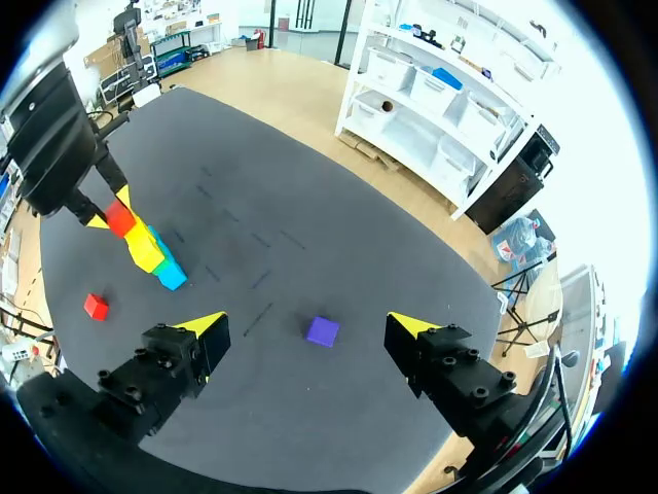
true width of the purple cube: 3.5 centimeters
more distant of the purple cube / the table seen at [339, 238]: The table
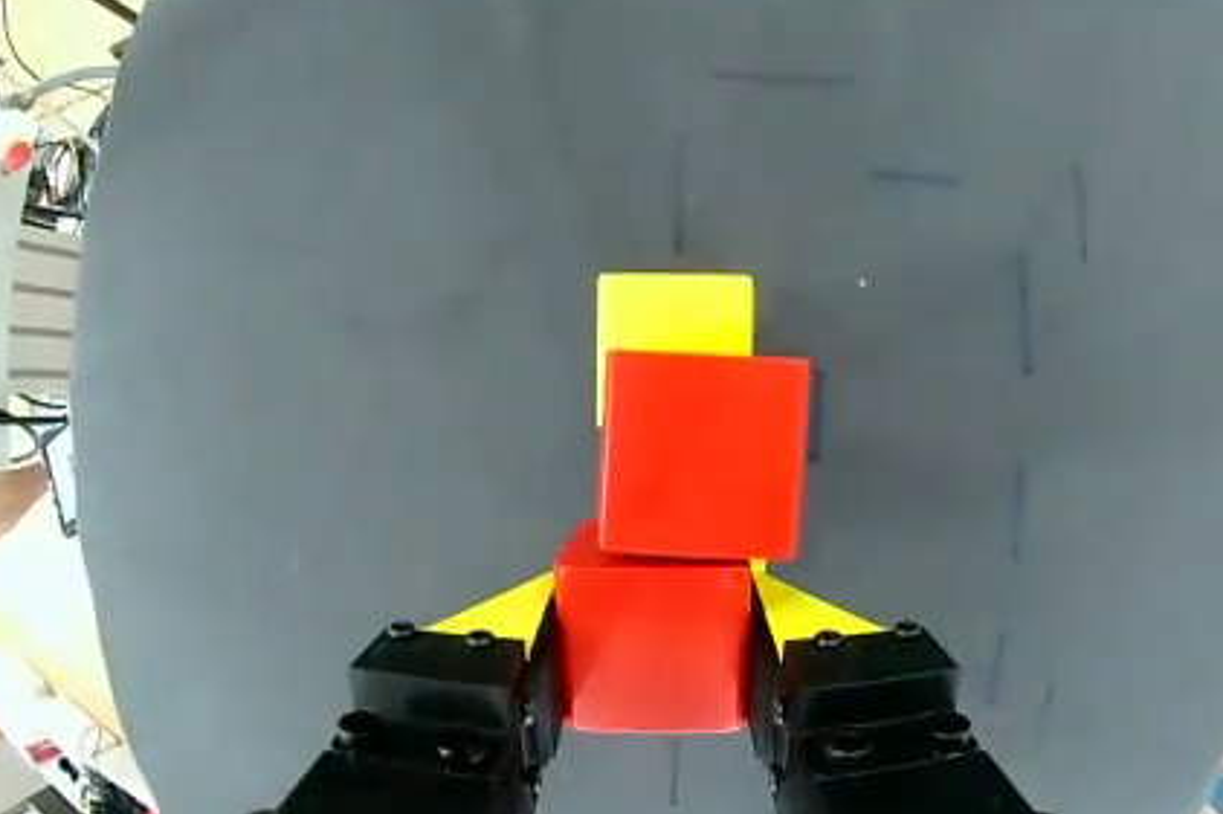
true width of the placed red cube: 2.8 centimeters
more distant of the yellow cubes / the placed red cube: The yellow cubes
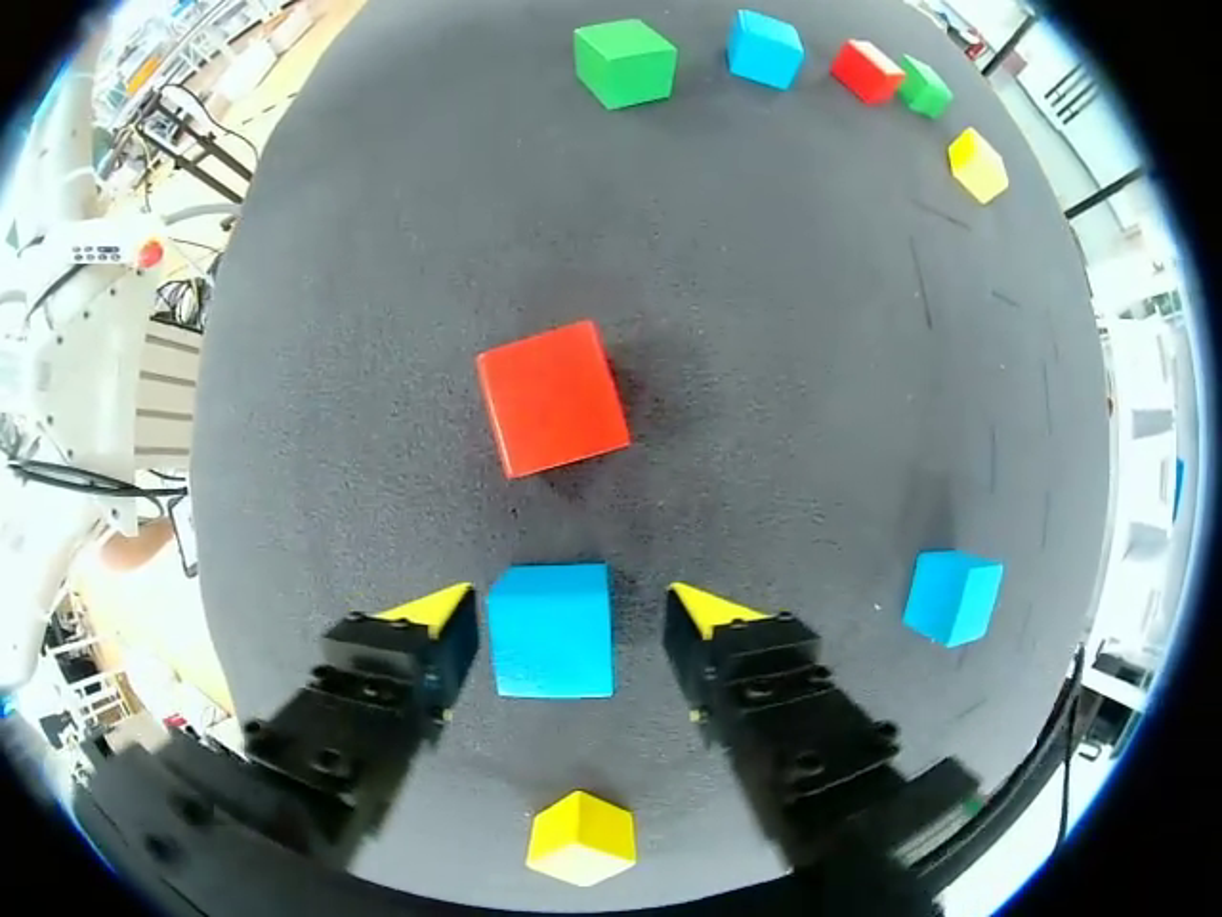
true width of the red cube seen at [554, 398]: 2.9 centimeters
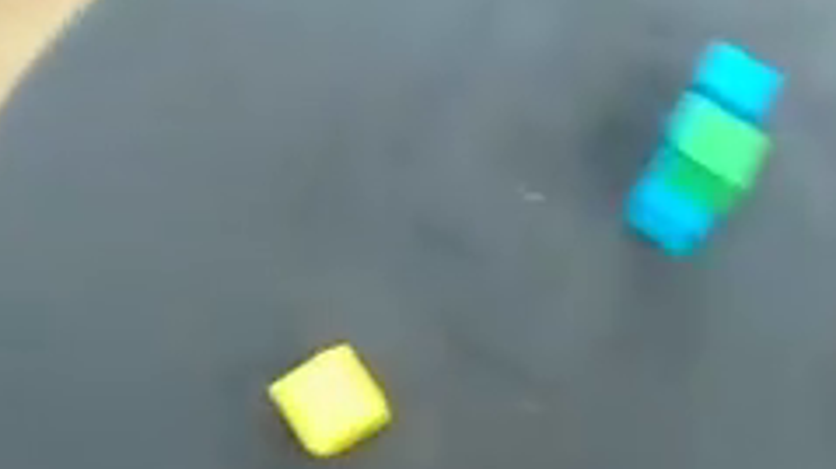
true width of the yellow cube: 3.9 centimeters
